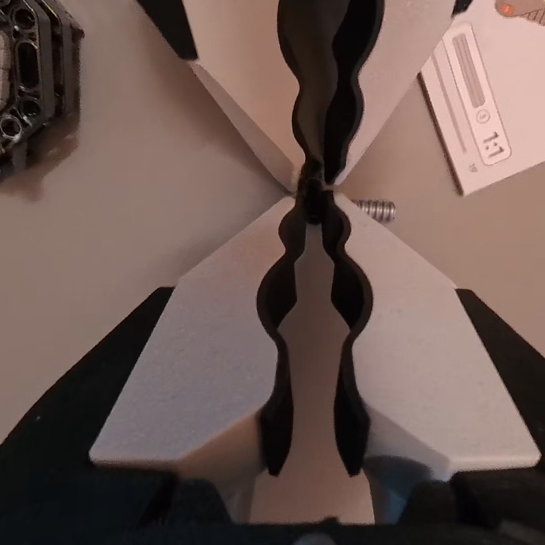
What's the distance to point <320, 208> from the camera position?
Around 0.142 meters.
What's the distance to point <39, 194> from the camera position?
Around 0.168 meters.
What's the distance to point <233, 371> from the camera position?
Around 0.078 meters.
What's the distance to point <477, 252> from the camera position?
Around 0.163 meters.
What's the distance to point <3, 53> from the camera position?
Around 0.126 meters.
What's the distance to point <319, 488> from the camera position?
Around 0.199 meters.
